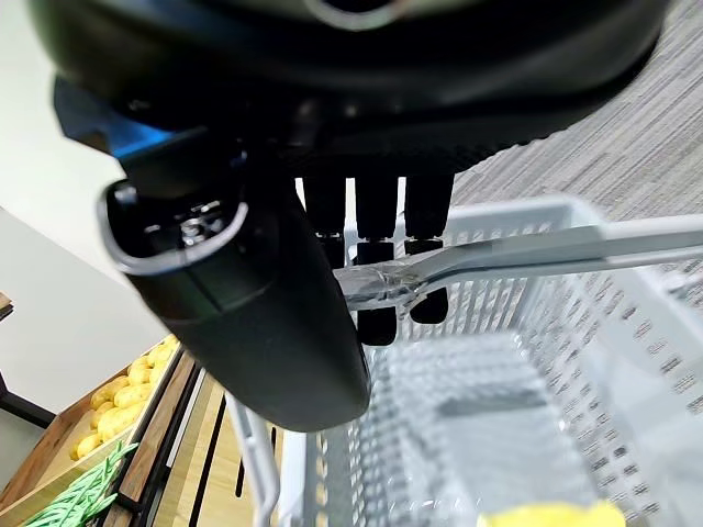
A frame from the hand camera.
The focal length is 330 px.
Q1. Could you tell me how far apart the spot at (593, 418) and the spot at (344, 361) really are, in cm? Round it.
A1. approx. 37 cm

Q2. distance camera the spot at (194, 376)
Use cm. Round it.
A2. approx. 84 cm

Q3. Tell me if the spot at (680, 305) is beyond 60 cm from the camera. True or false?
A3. false

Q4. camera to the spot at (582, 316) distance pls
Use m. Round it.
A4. approx. 0.32 m

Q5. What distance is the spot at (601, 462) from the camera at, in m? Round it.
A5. approx. 0.31 m

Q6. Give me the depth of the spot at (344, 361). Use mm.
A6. approx. 70 mm

